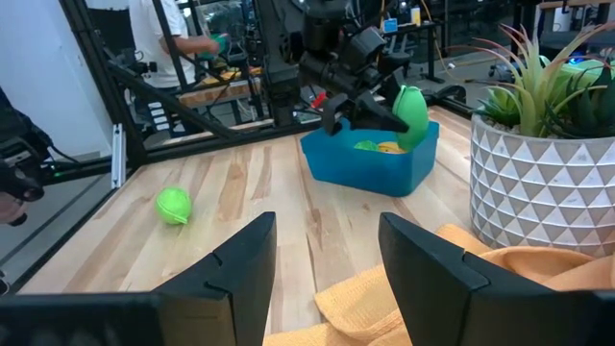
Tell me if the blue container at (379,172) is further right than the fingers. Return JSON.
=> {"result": true}
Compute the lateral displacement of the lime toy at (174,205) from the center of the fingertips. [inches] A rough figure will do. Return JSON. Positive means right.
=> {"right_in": -8}
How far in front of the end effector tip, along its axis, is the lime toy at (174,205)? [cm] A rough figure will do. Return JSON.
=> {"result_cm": 31}
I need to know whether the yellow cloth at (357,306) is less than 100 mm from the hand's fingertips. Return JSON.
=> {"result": false}
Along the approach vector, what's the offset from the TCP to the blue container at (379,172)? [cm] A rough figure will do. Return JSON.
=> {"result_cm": 30}
